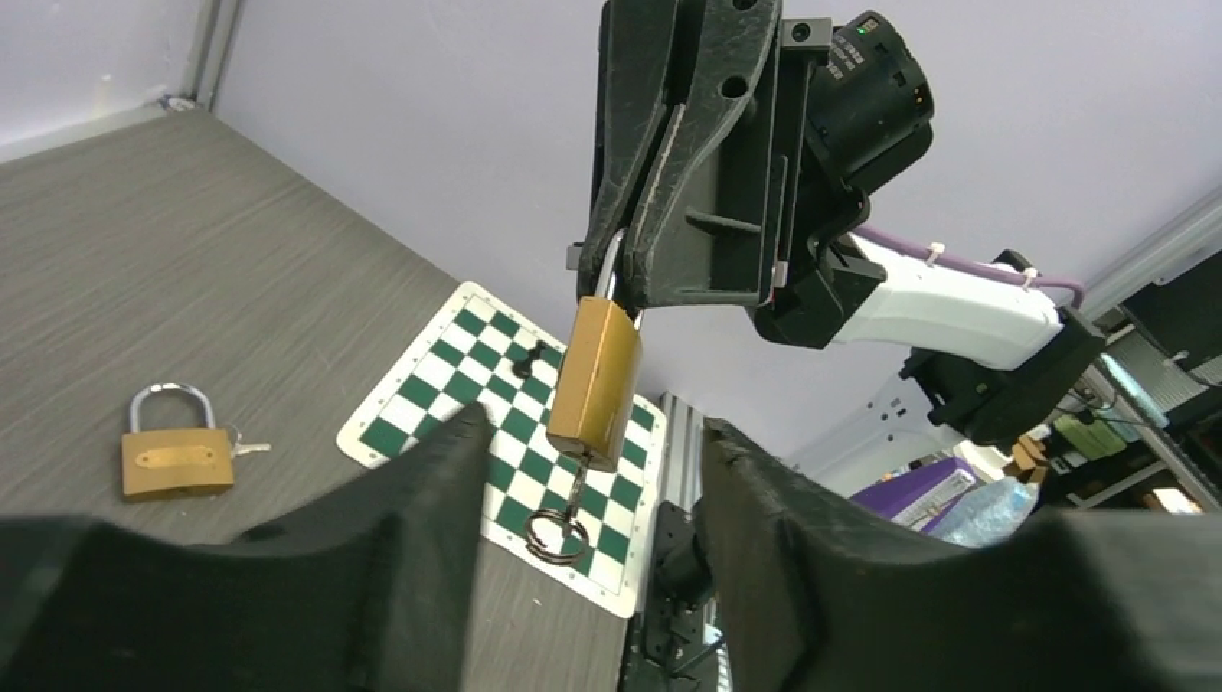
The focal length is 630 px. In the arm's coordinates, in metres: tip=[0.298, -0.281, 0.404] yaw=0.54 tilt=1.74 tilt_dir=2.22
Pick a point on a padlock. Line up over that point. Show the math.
Padlock: pixel (176, 457)
Where the gripper would land: (597, 424)
Gap right in the image ≈ -0.139 m
Gap up in the image ≈ 0.204 m, ignoring height (the point only appears below the landing spot because of the viewpoint)
Image right, in the arm's axes = (cos(yaw), sin(yaw)) = (cos(0.54), sin(0.54)) = (0.858, 0.514)
Image up, in the arm's axes = (-sin(yaw), cos(yaw)) = (-0.514, 0.858)
Move = gap right · image right + gap up · image up = -0.139 · (0.858, 0.514) + 0.204 · (-0.514, 0.858) = (-0.224, 0.104) m
New position = tip + move = (0.298, -0.281) + (-0.224, 0.104) = (0.074, -0.177) m
Distance to move = √((-0.224)² + 0.104²) = 0.247 m
Already lined up (within 0.02 m)? 0.247 ≥ 0.02, so no
